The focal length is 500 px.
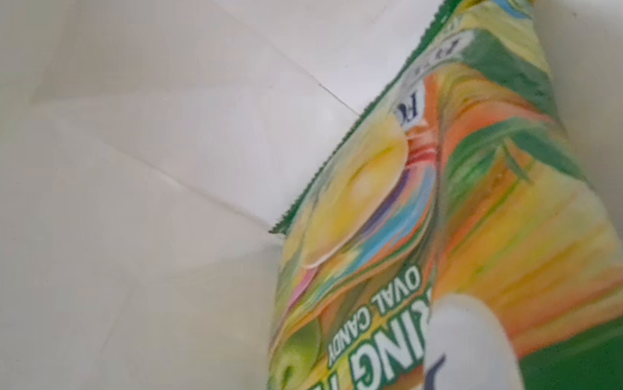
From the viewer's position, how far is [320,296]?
0.155 meters

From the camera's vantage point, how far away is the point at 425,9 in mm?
153

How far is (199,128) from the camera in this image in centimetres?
19.1

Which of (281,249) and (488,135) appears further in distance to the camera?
(281,249)

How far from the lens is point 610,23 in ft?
0.414

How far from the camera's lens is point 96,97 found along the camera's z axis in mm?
181

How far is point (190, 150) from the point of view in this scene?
195 mm

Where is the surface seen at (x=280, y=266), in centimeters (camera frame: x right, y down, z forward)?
(-1.0, 2.7, 20.8)

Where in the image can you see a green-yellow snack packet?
(495,266)

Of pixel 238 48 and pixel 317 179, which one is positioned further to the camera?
pixel 317 179

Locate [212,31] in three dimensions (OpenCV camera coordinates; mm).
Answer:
(-28, -47, 166)

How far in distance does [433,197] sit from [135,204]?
0.362 feet

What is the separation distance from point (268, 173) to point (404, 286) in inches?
3.74

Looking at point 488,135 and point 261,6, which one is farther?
point 261,6

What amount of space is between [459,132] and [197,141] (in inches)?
4.42

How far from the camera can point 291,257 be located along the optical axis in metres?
0.187

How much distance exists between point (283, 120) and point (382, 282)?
0.263 feet

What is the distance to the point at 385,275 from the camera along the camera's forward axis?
0.131 meters
